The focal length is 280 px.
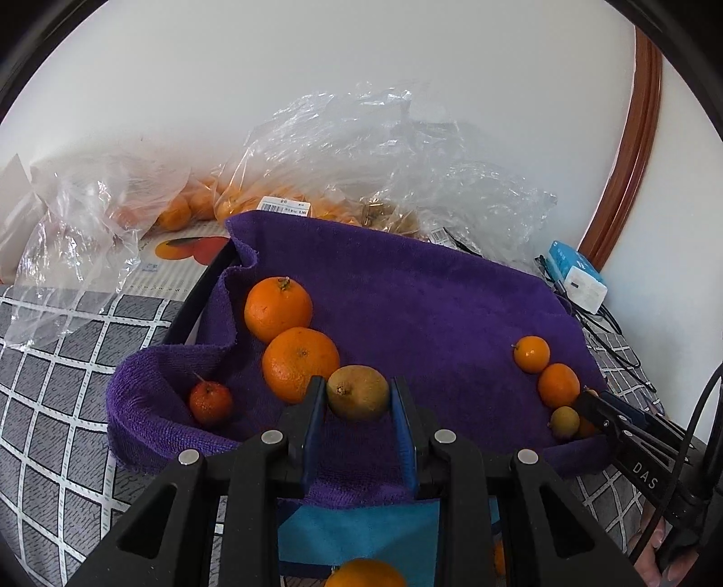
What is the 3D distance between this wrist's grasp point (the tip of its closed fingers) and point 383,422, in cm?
3.3

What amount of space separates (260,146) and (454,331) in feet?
0.926

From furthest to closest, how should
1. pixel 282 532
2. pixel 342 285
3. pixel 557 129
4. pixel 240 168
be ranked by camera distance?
pixel 557 129, pixel 240 168, pixel 342 285, pixel 282 532

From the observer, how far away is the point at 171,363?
10.5 cm

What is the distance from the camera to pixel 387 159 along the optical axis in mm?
305

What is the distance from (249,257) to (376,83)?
0.287m

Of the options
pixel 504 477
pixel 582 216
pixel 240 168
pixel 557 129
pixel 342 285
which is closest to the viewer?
pixel 504 477

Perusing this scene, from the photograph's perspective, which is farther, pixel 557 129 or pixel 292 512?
pixel 557 129

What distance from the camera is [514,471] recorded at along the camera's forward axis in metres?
0.061

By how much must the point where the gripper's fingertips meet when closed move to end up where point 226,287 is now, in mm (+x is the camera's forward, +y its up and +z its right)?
(27, 50, -81)

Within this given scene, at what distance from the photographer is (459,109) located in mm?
294

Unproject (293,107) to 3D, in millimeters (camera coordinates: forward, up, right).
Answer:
(238, 226, -70)

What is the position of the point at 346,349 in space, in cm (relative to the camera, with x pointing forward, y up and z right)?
(17.9, -2.3, -0.7)

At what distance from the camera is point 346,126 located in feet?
0.869

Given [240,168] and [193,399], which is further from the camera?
[240,168]

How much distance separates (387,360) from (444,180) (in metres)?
0.255

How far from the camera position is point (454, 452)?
0.228ft

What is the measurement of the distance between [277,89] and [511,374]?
1.324 ft

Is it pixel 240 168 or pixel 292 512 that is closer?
pixel 292 512

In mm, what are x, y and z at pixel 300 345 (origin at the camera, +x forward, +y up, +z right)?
(134, -16, -28)

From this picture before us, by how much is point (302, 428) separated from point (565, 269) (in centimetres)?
46.5

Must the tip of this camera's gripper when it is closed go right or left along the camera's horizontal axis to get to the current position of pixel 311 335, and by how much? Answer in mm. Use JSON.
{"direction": "left", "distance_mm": 23}

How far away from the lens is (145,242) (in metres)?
0.219

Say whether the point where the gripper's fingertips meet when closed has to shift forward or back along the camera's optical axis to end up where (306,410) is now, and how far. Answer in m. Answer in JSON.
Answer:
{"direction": "back", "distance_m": 0.039}

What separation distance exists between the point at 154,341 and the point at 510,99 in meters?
0.518

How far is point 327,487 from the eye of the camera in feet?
0.310

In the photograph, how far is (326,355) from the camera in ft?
0.449
